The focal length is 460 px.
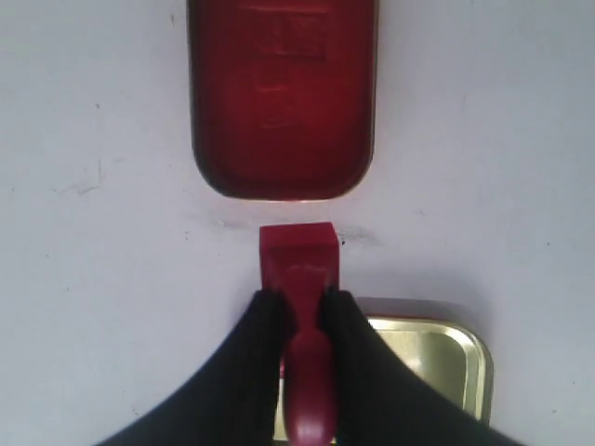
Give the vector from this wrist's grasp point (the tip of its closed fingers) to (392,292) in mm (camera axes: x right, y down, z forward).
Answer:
(48, 15, 117)

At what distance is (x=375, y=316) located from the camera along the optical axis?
236 millimetres

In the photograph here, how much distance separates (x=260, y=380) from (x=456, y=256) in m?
0.176

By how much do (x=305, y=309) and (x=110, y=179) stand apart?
164 millimetres

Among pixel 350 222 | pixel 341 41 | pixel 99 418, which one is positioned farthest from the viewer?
pixel 99 418

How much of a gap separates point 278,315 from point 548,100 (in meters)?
0.185

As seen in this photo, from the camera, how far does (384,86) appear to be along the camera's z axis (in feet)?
0.732

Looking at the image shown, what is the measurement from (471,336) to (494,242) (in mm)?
49

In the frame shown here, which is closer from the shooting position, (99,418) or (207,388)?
(207,388)

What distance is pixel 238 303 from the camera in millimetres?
242

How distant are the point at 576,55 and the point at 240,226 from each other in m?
0.181

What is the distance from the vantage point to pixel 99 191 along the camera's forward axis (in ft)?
0.783

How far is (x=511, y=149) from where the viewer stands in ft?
0.734

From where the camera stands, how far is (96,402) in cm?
25.5

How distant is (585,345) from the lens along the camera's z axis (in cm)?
23.4

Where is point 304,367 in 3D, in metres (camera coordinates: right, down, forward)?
(0.002, 0.037, 0.103)

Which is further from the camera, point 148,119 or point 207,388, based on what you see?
point 148,119

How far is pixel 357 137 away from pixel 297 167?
1.26 inches

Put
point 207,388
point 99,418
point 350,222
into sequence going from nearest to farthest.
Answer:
point 207,388
point 350,222
point 99,418

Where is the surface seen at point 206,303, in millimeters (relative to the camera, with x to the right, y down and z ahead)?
(-47, 54, 243)

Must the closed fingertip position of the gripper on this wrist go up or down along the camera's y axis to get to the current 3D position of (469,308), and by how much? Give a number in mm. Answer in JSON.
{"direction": "down", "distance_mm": 22}

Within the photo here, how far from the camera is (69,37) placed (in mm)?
230

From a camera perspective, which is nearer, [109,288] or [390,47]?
[390,47]

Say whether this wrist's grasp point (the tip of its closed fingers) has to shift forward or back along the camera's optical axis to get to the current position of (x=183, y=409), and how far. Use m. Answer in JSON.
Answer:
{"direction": "back", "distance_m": 0.052}

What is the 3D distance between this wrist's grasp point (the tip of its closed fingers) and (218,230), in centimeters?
12.6

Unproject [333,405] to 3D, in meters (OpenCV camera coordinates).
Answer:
(0.008, 0.044, 0.101)

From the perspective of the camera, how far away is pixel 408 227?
0.760 feet
